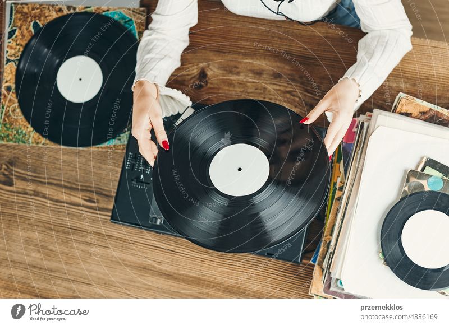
[request] Checking: how far is the vinyl record near (242, 175) from the point at (366, 55) (centimetres)? Digits only.
[reply] 30.4
[request] Estimate depth: the point at (402, 38). Measure in centimetres. Digits only.
[reply] 74.1
[request] how far is the white record label near (239, 170) from the point at (402, 38) in real life
Measure in centimetres. Digits only.
[reply] 36.1
